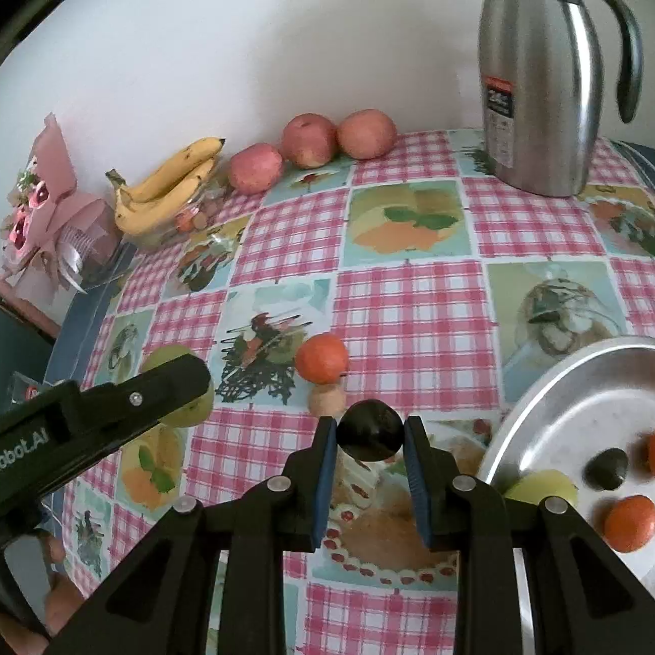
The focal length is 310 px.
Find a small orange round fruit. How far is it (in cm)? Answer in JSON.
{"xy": [321, 355], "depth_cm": 20.1}
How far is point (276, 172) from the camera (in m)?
0.351
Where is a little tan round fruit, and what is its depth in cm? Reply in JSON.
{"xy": [326, 400], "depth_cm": 19.7}
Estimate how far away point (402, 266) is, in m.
0.252
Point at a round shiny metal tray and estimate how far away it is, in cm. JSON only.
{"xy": [590, 372], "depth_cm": 15.6}
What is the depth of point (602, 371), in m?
0.156
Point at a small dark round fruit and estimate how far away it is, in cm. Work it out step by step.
Location: (370, 428)
Edges: (344, 412), (396, 451)
Apparent size = √((396 - 344)² + (451 - 412)²) = 65 px
True size ≈ 2.6 cm
Depth = focal length · true size / apparent size = 310 · 2.6 / 65 = 12.4 cm
